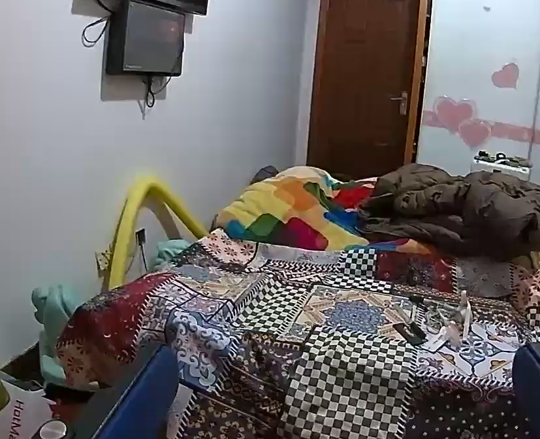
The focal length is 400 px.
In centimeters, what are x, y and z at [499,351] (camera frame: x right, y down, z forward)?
(40.9, 24.2, 61.2)

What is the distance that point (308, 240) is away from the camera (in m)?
1.150

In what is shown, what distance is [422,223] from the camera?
1001 millimetres

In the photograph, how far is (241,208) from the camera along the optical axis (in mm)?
1274

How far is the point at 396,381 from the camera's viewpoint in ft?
1.919

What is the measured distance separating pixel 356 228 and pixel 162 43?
107.9 cm

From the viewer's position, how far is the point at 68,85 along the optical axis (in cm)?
121.8

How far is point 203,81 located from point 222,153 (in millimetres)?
471

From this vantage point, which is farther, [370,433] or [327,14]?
[327,14]

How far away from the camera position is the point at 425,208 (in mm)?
1003

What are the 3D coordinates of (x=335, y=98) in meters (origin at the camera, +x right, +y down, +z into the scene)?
(0.528, -1.019, 3.228)

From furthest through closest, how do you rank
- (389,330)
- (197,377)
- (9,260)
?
(9,260) → (389,330) → (197,377)

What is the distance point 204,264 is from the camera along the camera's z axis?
3.444 ft

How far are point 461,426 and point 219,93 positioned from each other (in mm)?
2013

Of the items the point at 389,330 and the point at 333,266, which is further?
the point at 333,266

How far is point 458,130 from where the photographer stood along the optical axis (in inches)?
92.50

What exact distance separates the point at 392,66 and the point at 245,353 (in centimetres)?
290.8

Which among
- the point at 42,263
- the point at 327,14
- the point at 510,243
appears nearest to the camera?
the point at 510,243

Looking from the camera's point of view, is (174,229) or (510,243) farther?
(174,229)

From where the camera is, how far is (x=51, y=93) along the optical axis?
1.158m

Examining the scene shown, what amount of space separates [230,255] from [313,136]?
2444mm

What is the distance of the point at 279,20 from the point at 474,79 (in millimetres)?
1423

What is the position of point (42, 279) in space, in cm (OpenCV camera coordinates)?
(-80.7, 19.8, 123.4)
